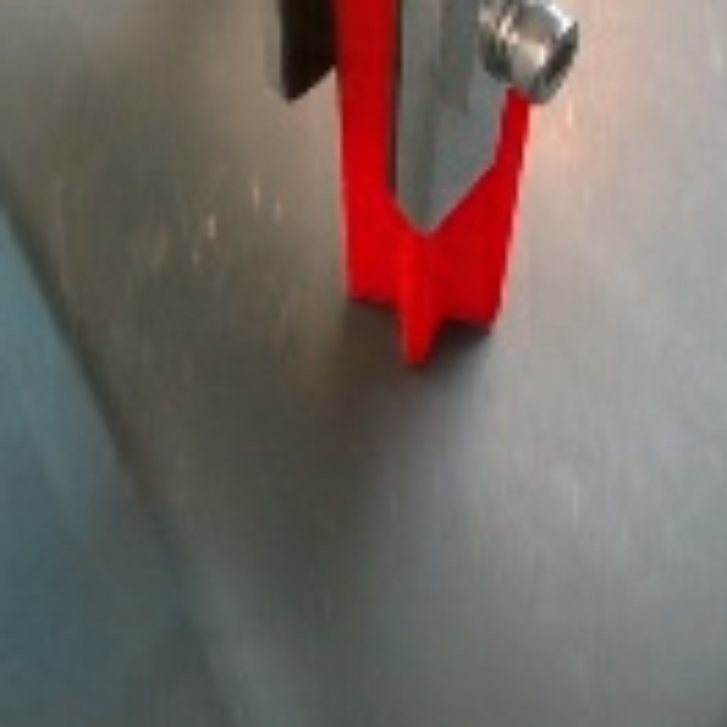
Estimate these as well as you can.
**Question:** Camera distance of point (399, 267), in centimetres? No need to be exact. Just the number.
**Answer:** 19

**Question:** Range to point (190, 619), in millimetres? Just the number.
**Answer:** 164

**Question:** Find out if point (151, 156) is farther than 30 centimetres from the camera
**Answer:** no

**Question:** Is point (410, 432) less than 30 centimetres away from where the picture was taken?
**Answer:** yes

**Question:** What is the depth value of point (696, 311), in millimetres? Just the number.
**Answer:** 203

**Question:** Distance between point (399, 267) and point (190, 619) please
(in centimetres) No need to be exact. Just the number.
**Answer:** 7

